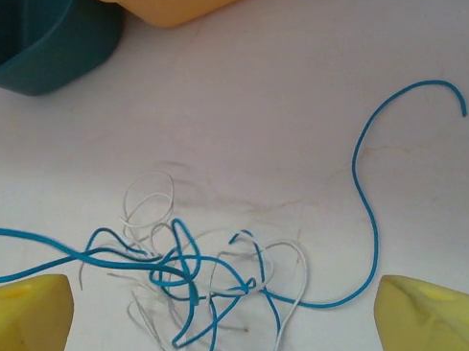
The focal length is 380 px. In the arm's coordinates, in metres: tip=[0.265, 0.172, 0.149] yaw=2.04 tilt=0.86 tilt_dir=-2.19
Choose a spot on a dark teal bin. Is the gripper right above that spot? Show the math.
Dark teal bin: pixel (34, 31)
Going straight down, the gripper lands at: (337, 279)
Gap right in the picture ≈ -0.305 m
Gap up in the picture ≈ 0.251 m
Picture right, in the arm's axes = (cos(yaw), sin(yaw)) = (cos(2.04), sin(2.04)) = (-0.452, 0.892)
Picture up, in the arm's axes = (-sin(yaw), cos(yaw)) = (-0.892, -0.452)
Move = gap right × picture right + gap up × picture up = -0.305 × (-0.452, 0.892) + 0.251 × (-0.892, -0.452) = (-0.086, -0.386) m
New position = tip + move = (0.265, 0.172) + (-0.086, -0.386) = (0.179, -0.214) m
Length of the move = √((-0.086)² + (-0.386)²) = 0.395 m
Lined up (within 0.02 m)? 0.395 ≥ 0.02, so no
